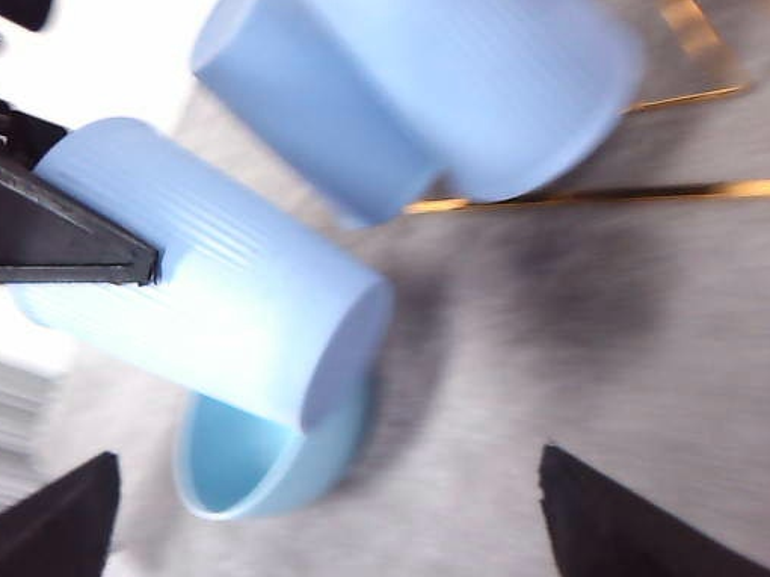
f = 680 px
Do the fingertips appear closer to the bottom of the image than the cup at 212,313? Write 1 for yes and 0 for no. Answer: 1.
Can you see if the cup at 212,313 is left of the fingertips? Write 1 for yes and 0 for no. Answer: 1
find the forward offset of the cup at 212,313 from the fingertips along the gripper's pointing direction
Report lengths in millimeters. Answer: Looking down the gripper's axis, the fingertips are behind the cup at 212,313 by 85 millimeters.
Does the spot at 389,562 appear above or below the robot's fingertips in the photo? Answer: The spot at 389,562 appears below the robot's fingertips in the photo.
